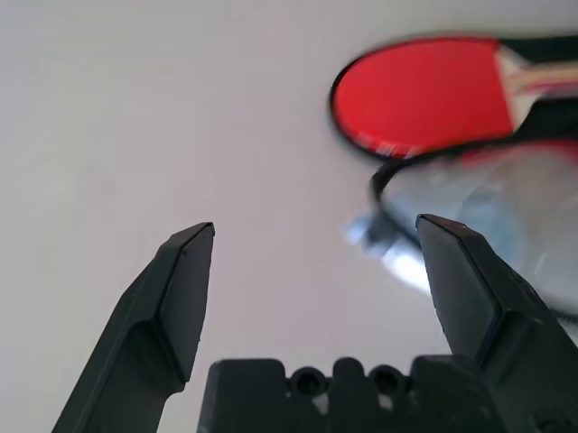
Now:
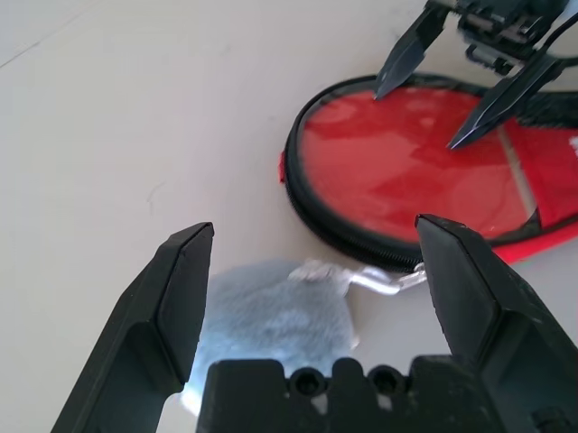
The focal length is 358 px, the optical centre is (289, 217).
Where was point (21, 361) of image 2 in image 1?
[232, 245]
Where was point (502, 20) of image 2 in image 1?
out of view
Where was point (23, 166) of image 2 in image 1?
[225, 115]
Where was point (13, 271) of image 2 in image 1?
[223, 187]
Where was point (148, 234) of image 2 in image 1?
[320, 173]
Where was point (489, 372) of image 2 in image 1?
on the gripper
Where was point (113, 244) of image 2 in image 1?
[293, 176]
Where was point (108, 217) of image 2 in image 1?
[289, 157]
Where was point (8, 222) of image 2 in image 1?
[217, 153]
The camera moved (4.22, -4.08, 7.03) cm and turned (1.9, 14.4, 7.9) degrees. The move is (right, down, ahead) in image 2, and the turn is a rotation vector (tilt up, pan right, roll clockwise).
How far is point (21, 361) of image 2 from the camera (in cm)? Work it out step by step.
Match in image 1: (232, 245)
Lens distortion: small
Without the rotation = (232, 245) rotated by (-1.9, -14.4, -7.9) degrees = (139, 274)
Parallax in x = 139 - 21 = 118 px
Pixels from centre = 139 - 289 = -150 px
Depth = (focal length * move right - pixels from centre * move ahead) / parallax = (358 * 4.22 - (-150) * 7.03) / 118 = (1510.76 - (-1054.5)) / 118 = 2565.26 / 118 = 21.7 cm
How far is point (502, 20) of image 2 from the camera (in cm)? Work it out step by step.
Match in image 1: out of view, so can't triangulate
Depth by eye ~ 23.9 cm
